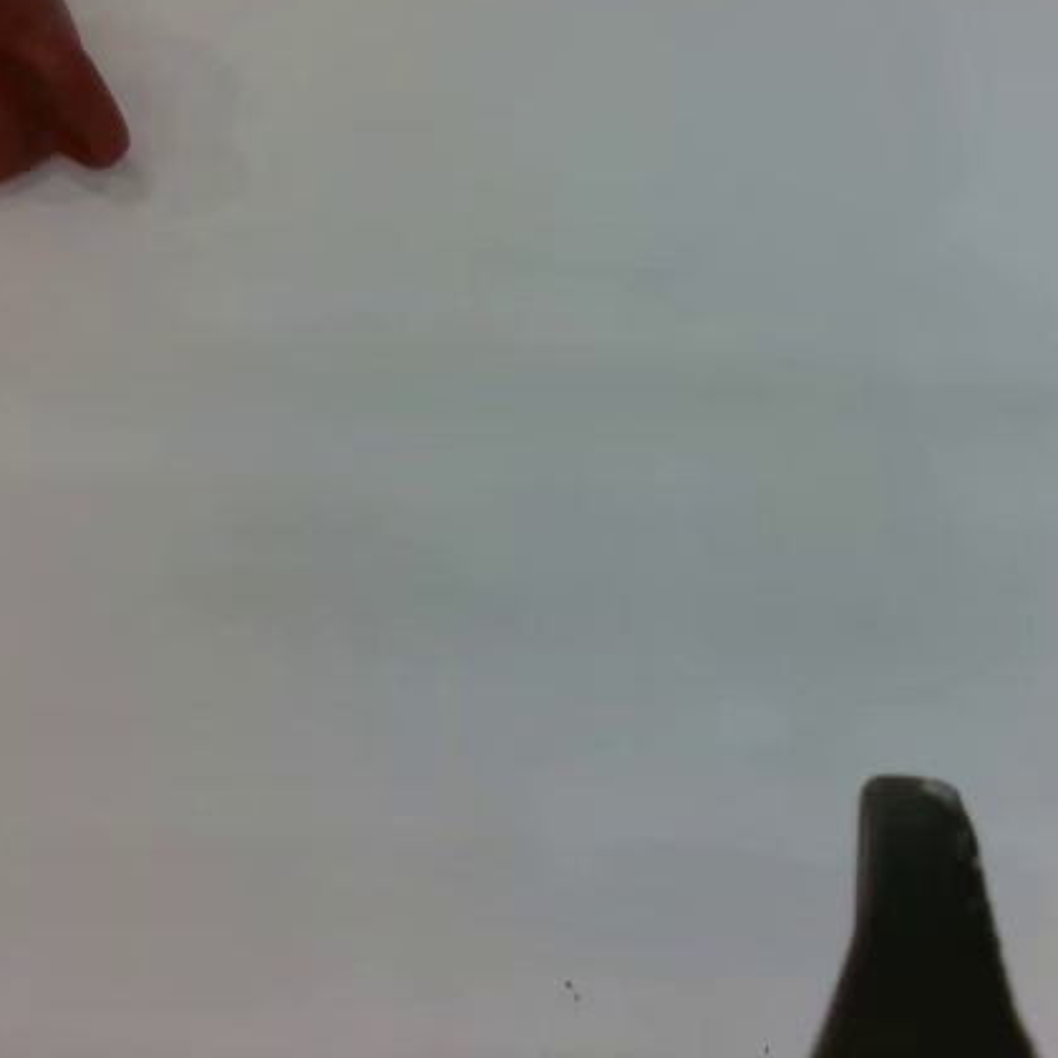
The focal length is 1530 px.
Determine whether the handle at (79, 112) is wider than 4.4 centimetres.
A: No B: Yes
A
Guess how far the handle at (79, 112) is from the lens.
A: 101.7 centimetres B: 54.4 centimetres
B
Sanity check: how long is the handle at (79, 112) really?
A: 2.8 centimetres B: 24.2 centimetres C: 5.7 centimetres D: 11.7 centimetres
C
